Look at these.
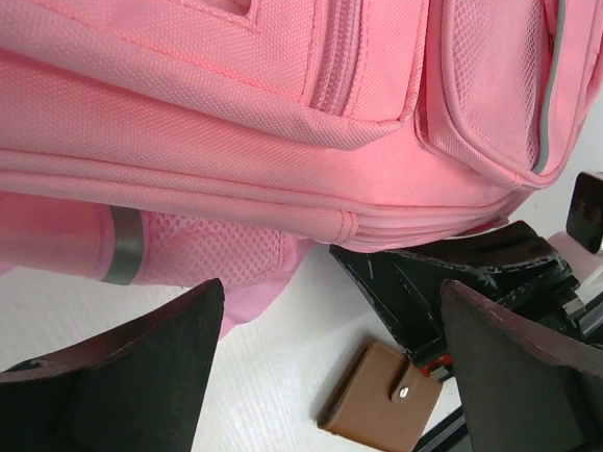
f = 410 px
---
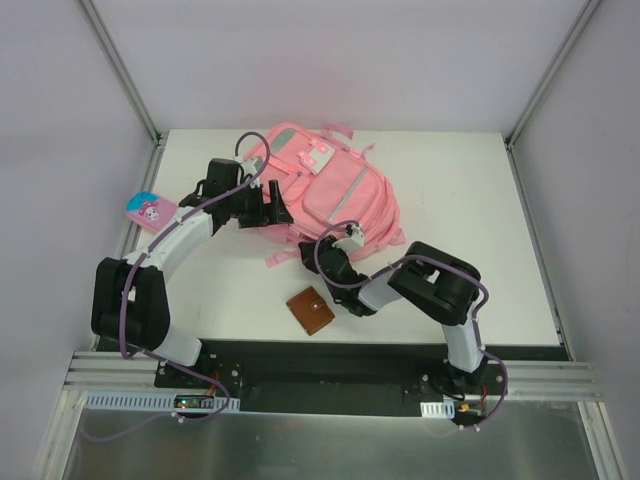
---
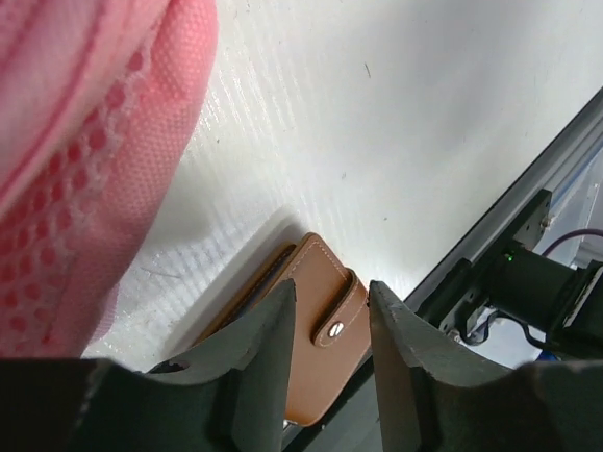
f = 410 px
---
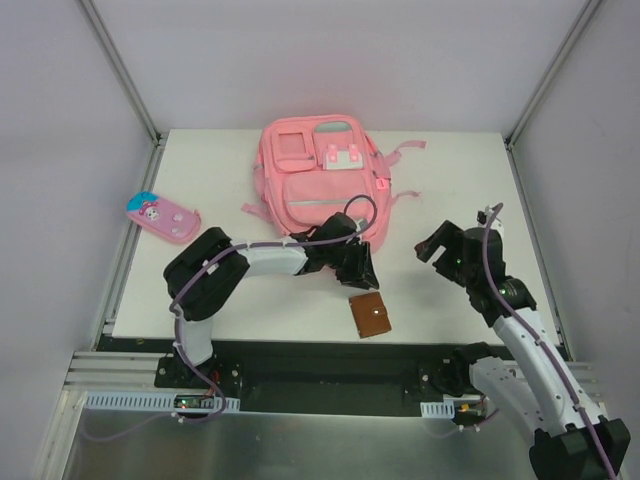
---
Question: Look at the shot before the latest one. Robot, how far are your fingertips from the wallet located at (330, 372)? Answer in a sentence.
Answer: The fingertips are 0.089 m from the wallet located at (330, 372).

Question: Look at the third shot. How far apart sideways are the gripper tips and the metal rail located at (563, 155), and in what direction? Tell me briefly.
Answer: 0.244 m to the right, roughly.

